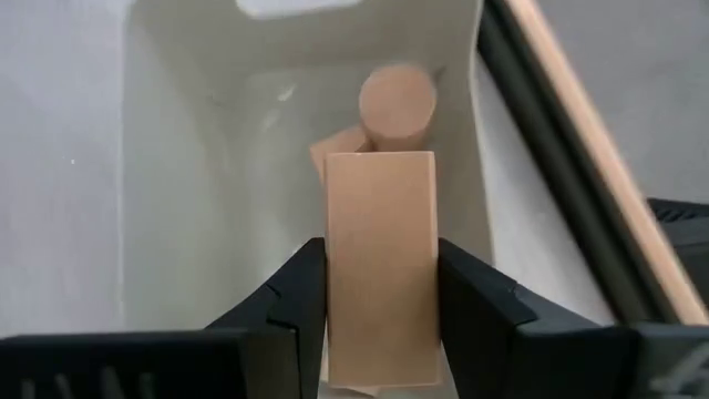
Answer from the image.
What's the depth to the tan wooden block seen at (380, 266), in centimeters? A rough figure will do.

About 9 centimeters.

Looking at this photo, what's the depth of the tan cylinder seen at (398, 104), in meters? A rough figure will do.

0.15 meters.

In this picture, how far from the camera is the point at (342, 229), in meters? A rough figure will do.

Looks like 0.09 meters.

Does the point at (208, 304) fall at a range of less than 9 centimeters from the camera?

nope

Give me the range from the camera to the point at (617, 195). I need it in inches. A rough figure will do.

The point at (617, 195) sits about 8 inches away.

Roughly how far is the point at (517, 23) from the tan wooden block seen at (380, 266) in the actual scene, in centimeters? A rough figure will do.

Looks like 19 centimeters.

